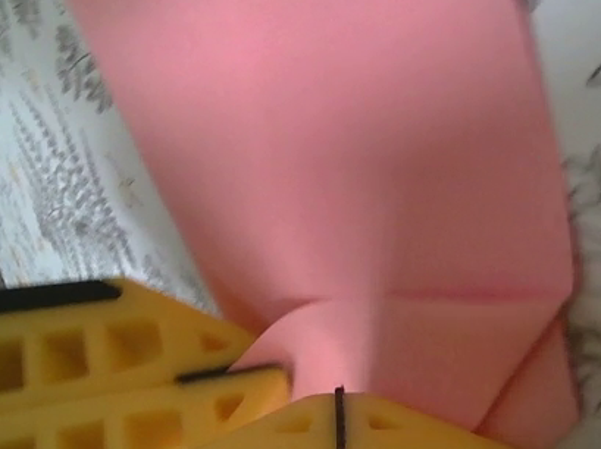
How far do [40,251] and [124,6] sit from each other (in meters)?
0.28

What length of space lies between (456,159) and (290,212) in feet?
0.12

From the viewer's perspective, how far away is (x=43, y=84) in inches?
7.94

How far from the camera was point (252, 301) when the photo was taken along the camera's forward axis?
0.402 feet

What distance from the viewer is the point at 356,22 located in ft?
0.22

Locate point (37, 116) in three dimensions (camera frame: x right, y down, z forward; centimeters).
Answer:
(-10.2, -4.2, 22.6)

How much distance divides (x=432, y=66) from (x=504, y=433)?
0.05 m

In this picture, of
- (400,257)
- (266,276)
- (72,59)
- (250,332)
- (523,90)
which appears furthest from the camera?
(72,59)

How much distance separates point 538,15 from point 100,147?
150 millimetres

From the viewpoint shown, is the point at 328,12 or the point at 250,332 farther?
the point at 250,332

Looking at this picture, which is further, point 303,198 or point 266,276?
point 266,276

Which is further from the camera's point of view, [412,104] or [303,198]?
[303,198]

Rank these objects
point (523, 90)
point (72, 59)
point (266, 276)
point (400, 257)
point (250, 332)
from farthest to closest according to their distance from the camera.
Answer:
1. point (72, 59)
2. point (250, 332)
3. point (266, 276)
4. point (400, 257)
5. point (523, 90)

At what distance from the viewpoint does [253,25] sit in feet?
0.27

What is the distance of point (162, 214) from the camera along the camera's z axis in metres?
0.15

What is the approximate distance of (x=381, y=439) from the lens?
74mm

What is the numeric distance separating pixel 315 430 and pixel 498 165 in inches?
1.68

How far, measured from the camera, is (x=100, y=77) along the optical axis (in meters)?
0.15

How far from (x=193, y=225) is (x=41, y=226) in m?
0.22

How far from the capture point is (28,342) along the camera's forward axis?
0.11 meters

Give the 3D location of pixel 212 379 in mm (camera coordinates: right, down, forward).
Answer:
(-17, 30, 114)

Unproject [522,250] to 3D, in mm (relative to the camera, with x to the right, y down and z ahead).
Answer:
(25, 3, 62)

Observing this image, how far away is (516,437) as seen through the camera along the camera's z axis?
0.07m
